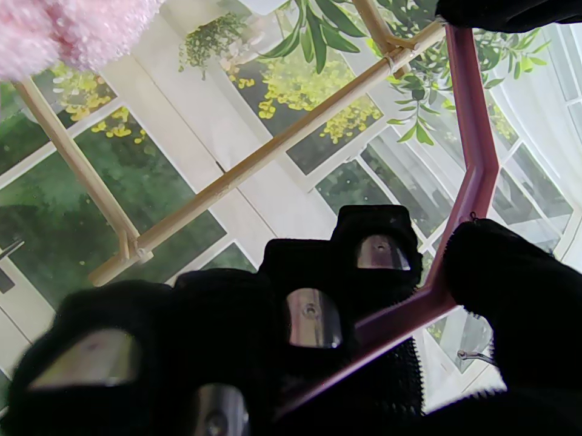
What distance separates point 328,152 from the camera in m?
0.466

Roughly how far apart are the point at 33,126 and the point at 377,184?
1.440ft

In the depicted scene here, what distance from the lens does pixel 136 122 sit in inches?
16.02

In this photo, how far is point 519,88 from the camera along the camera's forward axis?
1.939 feet

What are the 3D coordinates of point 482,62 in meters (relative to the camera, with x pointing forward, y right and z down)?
(0.573, 0.333, -0.271)

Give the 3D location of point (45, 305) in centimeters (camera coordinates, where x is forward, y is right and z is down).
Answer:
(38.3, -28.6, 10.2)

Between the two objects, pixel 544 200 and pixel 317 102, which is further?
pixel 544 200

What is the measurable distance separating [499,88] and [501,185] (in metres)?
0.177

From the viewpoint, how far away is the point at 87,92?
0.400 meters

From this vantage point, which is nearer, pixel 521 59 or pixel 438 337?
pixel 438 337

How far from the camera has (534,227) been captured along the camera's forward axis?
0.568 m

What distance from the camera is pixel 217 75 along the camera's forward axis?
44.1 centimetres

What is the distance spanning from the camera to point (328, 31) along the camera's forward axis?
497 millimetres

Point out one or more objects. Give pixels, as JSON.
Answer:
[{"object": "hanger", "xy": [471, 151]}]

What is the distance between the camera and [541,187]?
1.937 feet

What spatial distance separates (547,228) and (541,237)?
0.081ft

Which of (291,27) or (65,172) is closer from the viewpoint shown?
(65,172)

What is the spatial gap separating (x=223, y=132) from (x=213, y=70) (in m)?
0.086
